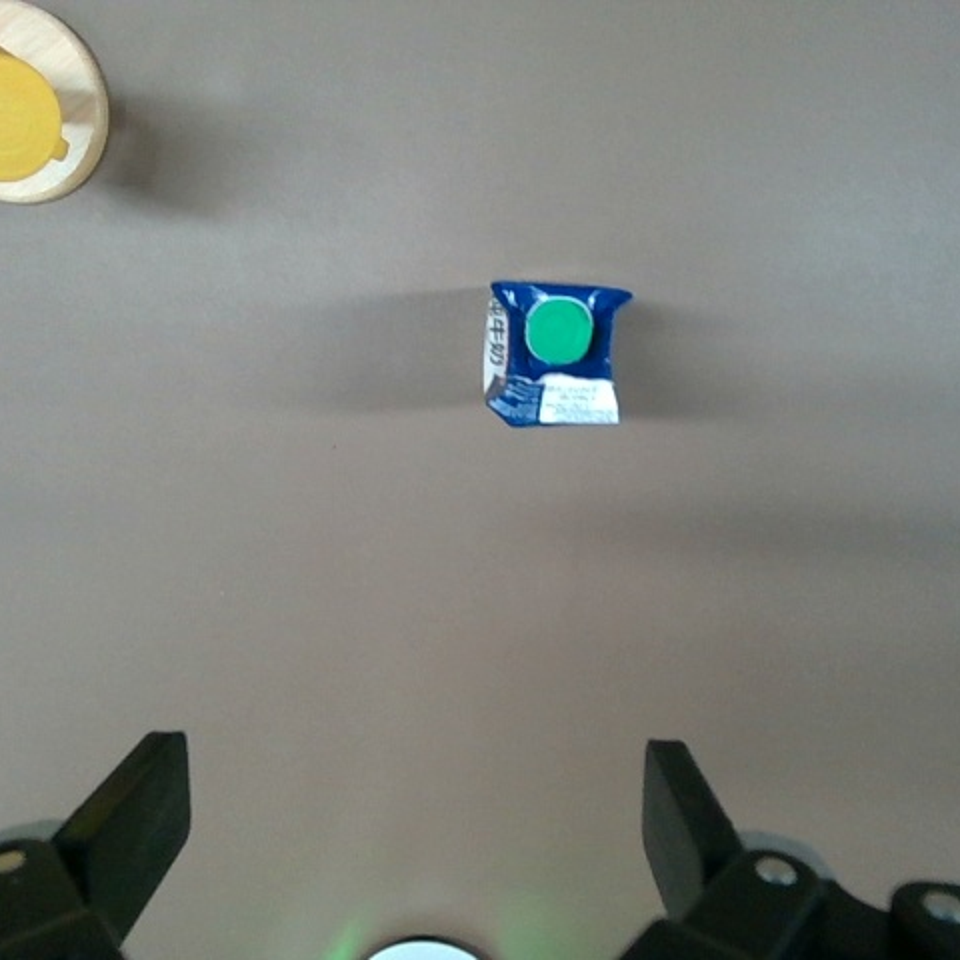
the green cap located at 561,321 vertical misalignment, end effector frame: Up: 12.5 cm.
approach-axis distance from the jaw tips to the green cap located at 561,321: 22.7 cm.
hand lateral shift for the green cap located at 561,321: Right: 5.6 cm.
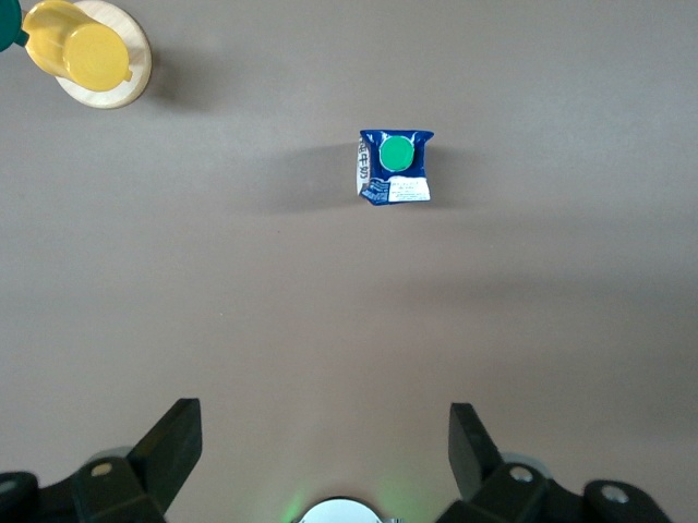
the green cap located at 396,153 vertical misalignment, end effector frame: Up: 14.6 cm.
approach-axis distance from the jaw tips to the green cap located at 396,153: 24.0 cm.
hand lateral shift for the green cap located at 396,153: Right: 5.1 cm.
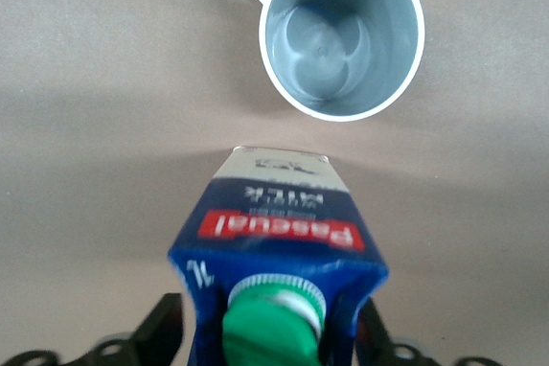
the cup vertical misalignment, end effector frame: Up: 16.9 cm.
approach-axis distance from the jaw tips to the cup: 12.0 cm.
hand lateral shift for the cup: Right: 4.7 cm.
